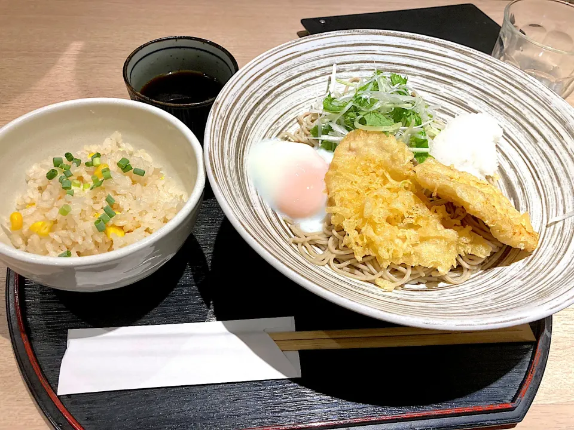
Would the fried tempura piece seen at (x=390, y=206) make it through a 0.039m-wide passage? No.
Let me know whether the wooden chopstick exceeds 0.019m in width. No.
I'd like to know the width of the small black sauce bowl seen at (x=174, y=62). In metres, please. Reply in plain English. 0.067m
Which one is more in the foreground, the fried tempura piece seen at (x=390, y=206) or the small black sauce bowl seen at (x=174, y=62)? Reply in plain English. Going with the fried tempura piece.
